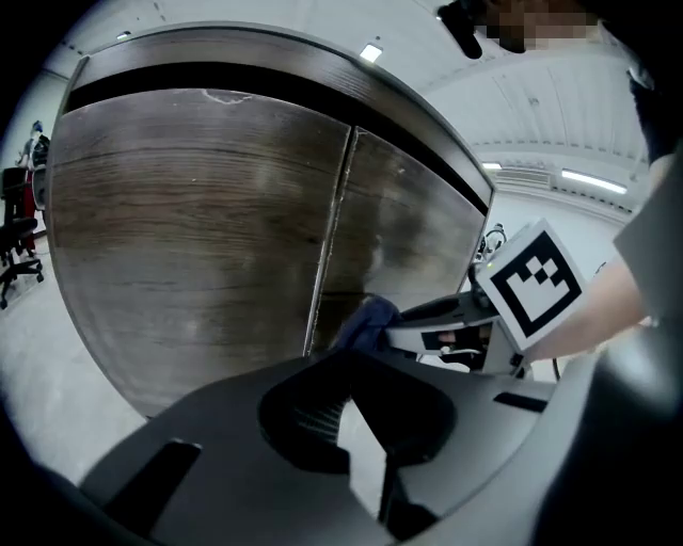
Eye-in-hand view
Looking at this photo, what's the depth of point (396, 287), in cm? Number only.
27.9

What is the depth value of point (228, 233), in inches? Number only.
5.4

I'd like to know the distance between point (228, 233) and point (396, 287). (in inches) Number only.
10.2

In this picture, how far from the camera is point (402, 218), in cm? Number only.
22.6

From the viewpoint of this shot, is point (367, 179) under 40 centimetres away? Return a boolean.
True

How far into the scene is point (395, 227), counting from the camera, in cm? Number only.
22.8

